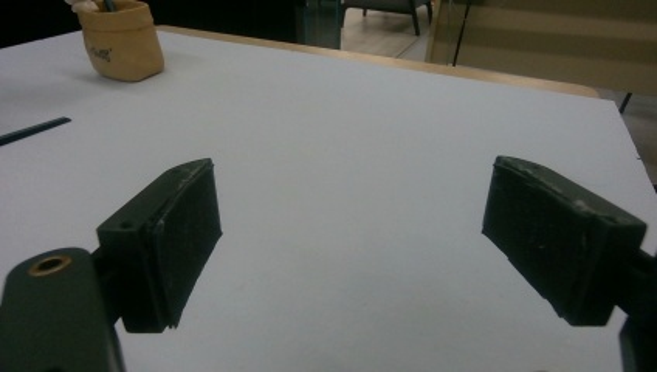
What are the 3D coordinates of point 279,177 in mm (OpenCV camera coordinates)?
(-36, -7, 252)

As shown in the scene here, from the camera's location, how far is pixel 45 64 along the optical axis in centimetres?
45.6

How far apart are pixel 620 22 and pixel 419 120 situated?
140.1 cm

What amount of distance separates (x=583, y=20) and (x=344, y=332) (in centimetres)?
158.9

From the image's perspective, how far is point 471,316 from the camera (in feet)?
0.527

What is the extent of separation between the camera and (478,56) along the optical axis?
1.445 meters

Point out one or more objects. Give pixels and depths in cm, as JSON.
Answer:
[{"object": "cup", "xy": [123, 39], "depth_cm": 37.4}]

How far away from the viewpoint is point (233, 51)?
497 millimetres

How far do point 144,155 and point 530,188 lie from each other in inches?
10.98

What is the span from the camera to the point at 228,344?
0.151 meters

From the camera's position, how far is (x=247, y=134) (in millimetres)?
303

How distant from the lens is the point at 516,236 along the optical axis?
3.58 inches

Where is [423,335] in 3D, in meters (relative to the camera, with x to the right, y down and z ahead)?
(0.044, 0.068, 0.154)

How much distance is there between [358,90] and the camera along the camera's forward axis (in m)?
0.381

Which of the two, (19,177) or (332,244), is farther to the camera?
(19,177)

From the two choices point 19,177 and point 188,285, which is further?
point 19,177

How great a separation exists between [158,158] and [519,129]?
0.317 m

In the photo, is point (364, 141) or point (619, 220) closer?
point (619, 220)
